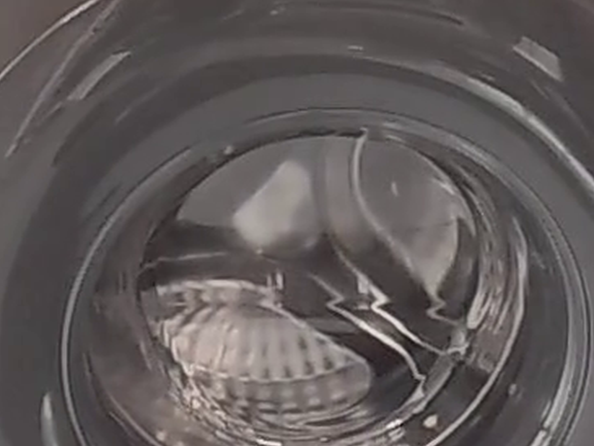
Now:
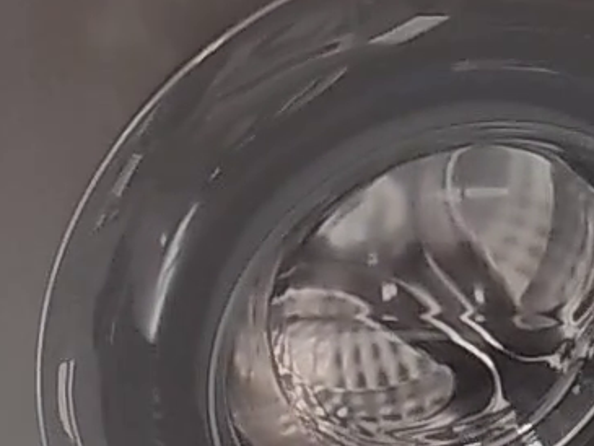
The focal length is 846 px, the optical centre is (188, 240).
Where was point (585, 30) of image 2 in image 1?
[404, 17]
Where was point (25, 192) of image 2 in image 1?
out of view
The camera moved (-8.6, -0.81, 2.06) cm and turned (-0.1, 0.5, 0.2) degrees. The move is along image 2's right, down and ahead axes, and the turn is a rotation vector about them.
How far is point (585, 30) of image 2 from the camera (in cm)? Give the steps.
In image 1: (404, 17)
Lens distortion: too large to triangulate
Estimated depth ≈ 36.6 cm
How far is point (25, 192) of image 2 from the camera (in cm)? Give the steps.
In image 1: out of view, so can't triangulate
Estimated depth ≈ 43.1 cm
